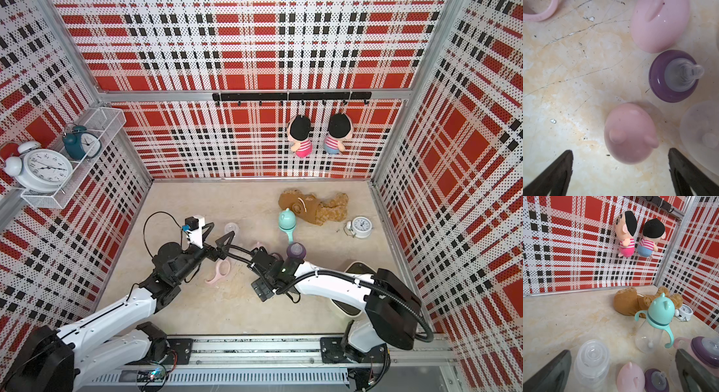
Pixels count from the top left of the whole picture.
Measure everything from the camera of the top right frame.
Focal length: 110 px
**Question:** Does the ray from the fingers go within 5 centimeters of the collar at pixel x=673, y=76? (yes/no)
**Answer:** No.

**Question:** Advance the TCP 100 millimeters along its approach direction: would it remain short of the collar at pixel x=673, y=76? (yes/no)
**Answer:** No.

